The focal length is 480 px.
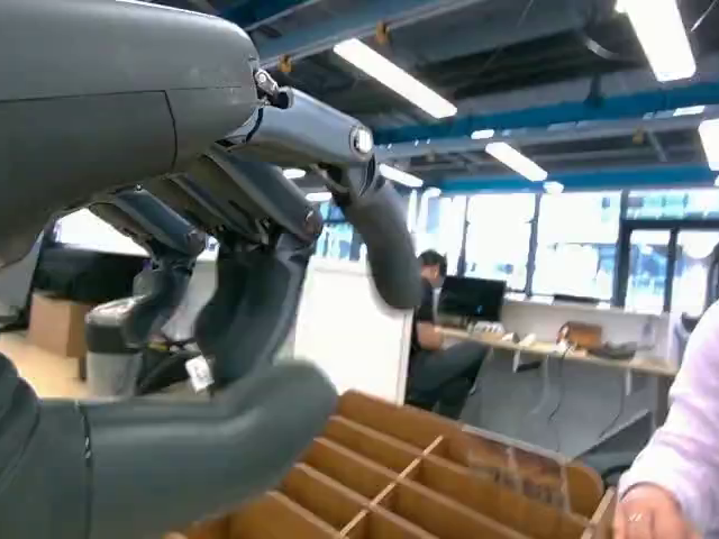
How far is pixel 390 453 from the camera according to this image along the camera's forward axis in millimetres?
295

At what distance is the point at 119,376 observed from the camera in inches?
25.50

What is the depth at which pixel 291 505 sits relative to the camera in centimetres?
26.3

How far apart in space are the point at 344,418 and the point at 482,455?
0.110 metres

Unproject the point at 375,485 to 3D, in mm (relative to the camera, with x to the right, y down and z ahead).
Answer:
(9, 123, 274)

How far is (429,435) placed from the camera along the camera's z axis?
0.996 feet

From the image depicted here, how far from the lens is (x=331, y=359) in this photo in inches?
21.91

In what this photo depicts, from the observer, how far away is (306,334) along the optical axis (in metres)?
0.528

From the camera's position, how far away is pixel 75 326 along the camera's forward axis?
0.960 m

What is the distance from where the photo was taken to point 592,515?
0.766 feet

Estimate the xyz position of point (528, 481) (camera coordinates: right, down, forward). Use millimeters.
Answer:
(81, 103, 236)

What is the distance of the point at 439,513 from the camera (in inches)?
9.69

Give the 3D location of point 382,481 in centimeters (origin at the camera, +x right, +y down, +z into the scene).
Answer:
(1.3, 12.0, 27.2)
